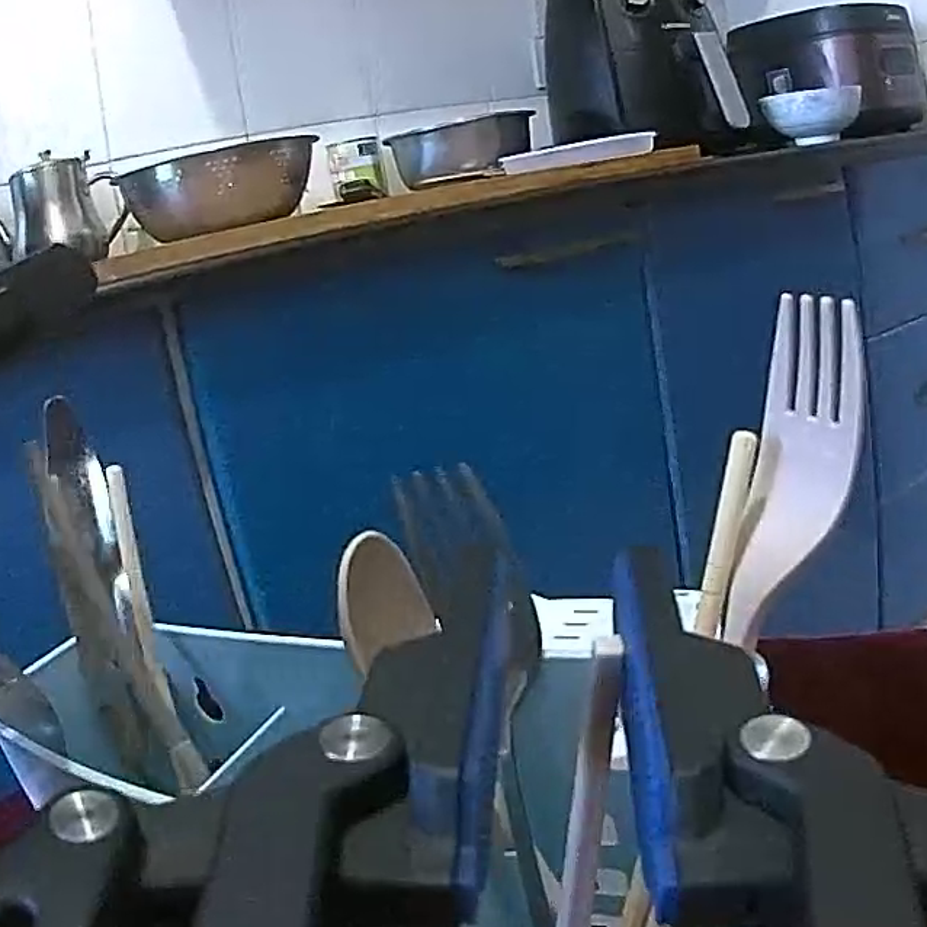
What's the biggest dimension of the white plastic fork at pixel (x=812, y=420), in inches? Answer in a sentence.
The real-world length of the white plastic fork at pixel (x=812, y=420) comes to approximately 2.2 in.
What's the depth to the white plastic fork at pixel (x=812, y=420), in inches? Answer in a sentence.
The range from the camera to the white plastic fork at pixel (x=812, y=420) is 6.6 in.
